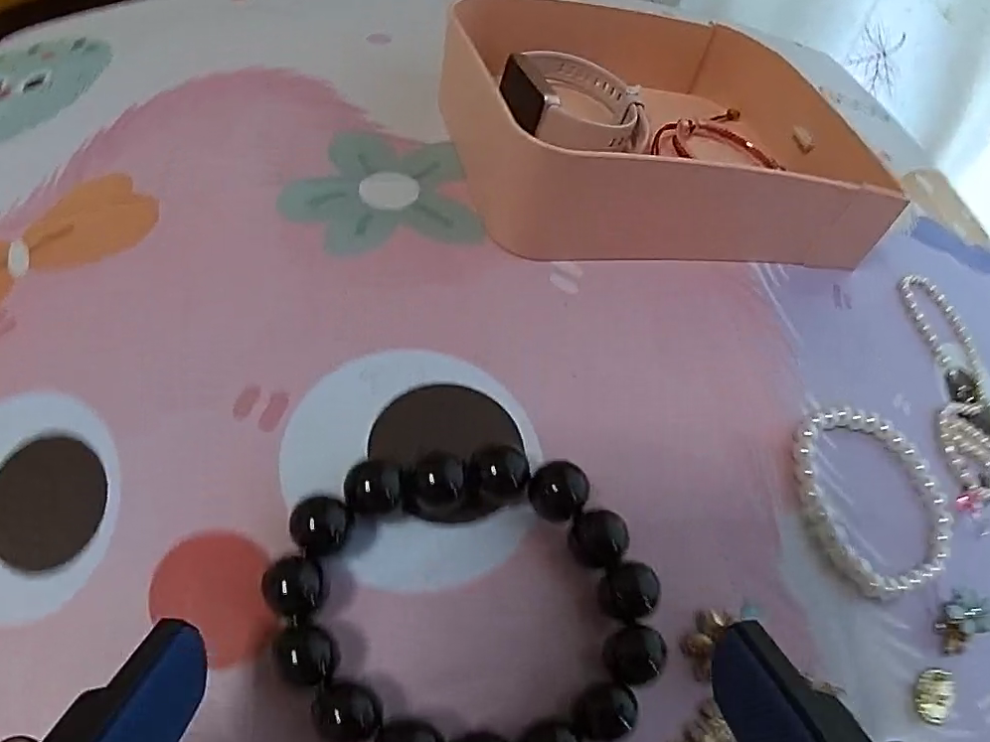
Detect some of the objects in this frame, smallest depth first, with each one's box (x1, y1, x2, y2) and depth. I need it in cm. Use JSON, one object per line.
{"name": "white pearl bracelet", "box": [795, 406, 953, 599], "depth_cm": 16.3}
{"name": "pink smart watch", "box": [500, 51, 645, 152], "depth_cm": 21.1}

